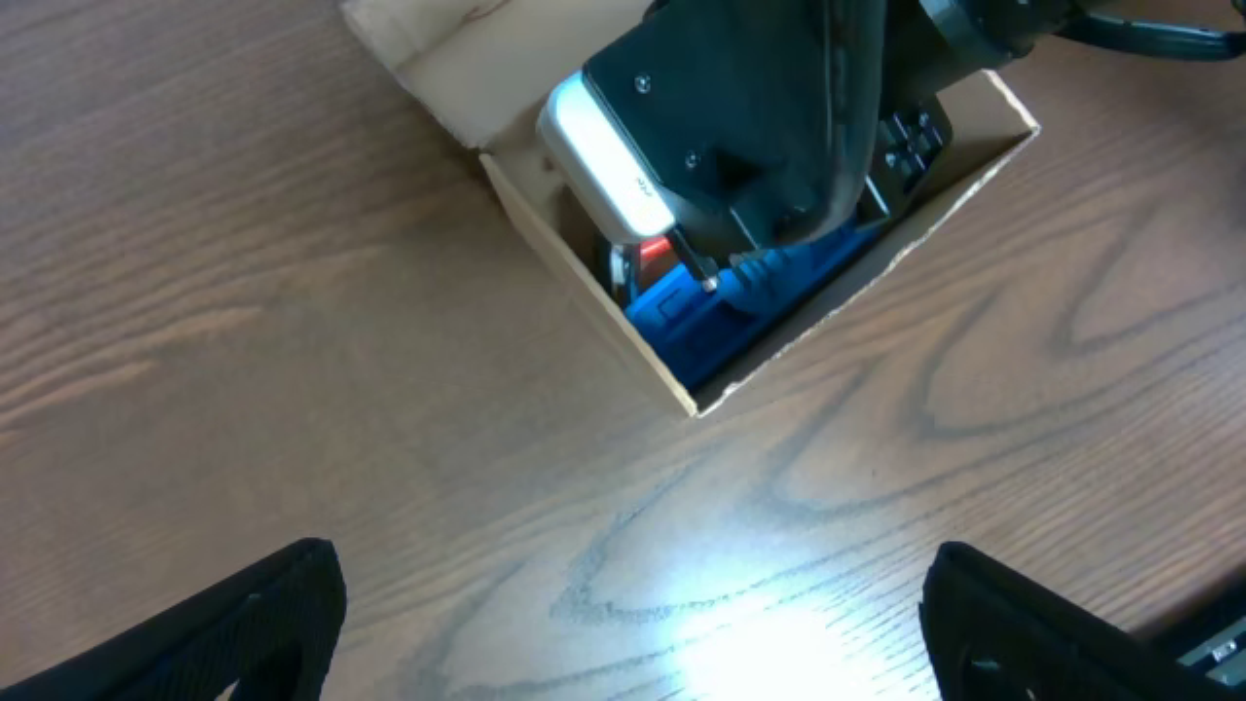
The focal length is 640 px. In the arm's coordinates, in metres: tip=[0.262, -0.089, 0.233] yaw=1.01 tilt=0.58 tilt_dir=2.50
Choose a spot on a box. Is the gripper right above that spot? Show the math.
Box: at (477, 94)
Spot straight below the gripper: (600, 471)
Error right in the image ≈ -0.052 m
Error up in the image ≈ 0.155 m
Image right, in the arm's axes = (cos(yaw), sin(yaw)) = (cos(1.01), sin(1.01)) = (0.532, 0.847)
Image up, in the arm's axes = (-sin(yaw), cos(yaw)) = (-0.847, 0.532)
Move = error right · image right + error up · image up = -0.052 · (0.532, 0.847) + 0.155 · (-0.847, 0.532) = (-0.159, 0.038) m
New position = tip + move = (0.262, -0.089) + (-0.159, 0.038) = (0.103, -0.051) m
Length of the move = √((-0.159)² + 0.038²) = 0.163 m
Lined up (within 0.02 m)? 0.163 ≥ 0.02, so no
